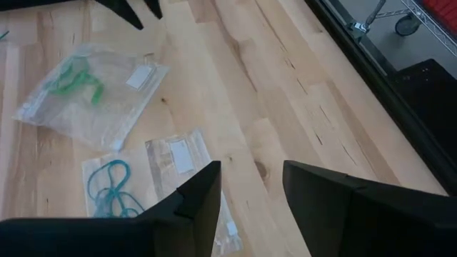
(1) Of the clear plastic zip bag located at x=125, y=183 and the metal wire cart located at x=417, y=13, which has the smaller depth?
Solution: The clear plastic zip bag
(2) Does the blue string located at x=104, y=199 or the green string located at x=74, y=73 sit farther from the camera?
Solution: The green string
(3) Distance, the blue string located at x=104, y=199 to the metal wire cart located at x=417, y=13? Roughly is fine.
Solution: ~141 centimetres
